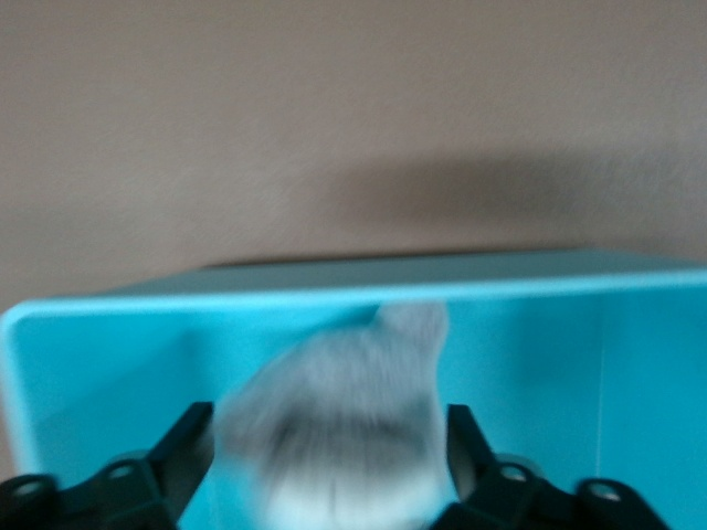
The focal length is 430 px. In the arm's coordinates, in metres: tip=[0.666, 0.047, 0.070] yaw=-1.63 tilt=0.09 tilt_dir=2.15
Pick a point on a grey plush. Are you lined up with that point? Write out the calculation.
Grey plush: at (338, 425)
Going straight down, the gripper lands at: (330, 431)
Error right in the image ≈ 0.004 m
Error up in the image ≈ 0.005 m
Image right, in the arm's axes = (cos(yaw), sin(yaw)) = (cos(-1.63), sin(-1.63)) = (-0.059, -0.998)
Image up, in the arm's axes = (-sin(yaw), cos(yaw)) = (0.998, -0.059)
Move = error right · image right + error up · image up = 0.004 · (-0.059, -0.998) + 0.005 · (0.998, -0.059) = (0.005, -0.004) m
Goal = tip + move = (0.666, 0.047) + (0.005, -0.004) = (0.671, 0.043) m
Distance to move = √(0.005² + (-0.004)²) = 0.006 m
Lined up (within 0.02 m)? 0.006 < 0.02, so yes
